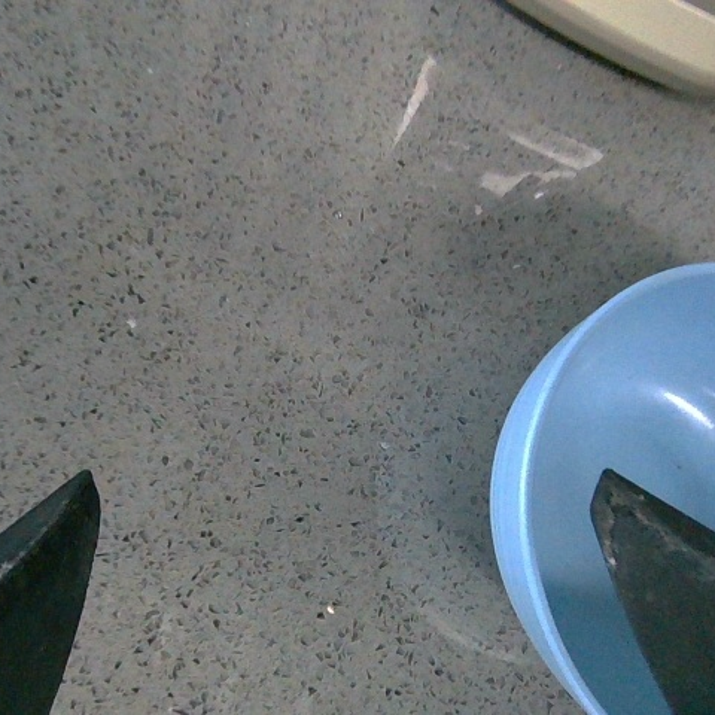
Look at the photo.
> Measured only along the gripper's pointing direction, how far away from the fingertips is the blue bowl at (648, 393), in m?
approx. 0.090 m
> Sideways adjustment for the blue bowl, in m?
right by 0.114 m
